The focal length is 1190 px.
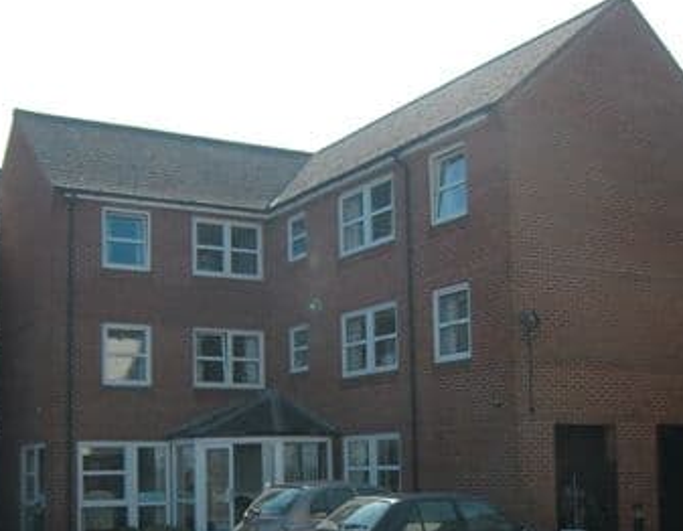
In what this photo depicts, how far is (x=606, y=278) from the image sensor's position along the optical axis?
21193 millimetres

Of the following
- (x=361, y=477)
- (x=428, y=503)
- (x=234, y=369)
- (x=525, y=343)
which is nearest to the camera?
(x=428, y=503)

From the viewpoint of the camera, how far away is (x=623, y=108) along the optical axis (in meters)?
22.3

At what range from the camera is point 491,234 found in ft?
67.7

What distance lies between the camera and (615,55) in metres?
22.4

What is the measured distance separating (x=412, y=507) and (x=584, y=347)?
694 cm

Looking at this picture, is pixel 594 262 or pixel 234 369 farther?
pixel 234 369

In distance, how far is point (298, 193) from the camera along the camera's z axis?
88.8ft

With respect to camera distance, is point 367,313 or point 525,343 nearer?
point 525,343

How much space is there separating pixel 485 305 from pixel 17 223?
14.6m

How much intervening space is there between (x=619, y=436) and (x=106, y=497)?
38.4 feet

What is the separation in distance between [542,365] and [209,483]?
8739mm

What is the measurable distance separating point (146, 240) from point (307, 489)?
11.5 metres

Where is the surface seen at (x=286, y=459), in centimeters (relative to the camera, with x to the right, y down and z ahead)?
(-115, 406, 2472)

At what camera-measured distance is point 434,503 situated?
1497 cm

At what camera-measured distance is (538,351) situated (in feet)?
65.4

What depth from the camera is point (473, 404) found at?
20578 mm

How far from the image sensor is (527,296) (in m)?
20.1

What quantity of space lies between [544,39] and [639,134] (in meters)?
2.97

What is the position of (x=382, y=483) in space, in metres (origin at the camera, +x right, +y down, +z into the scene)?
(0.80, 4.29, 23.13)

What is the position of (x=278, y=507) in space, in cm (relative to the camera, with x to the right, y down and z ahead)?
(-93, 359, 1743)

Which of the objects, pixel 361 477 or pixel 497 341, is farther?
pixel 361 477

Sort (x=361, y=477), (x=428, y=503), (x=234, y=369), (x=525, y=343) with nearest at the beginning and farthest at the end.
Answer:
(x=428, y=503), (x=525, y=343), (x=361, y=477), (x=234, y=369)
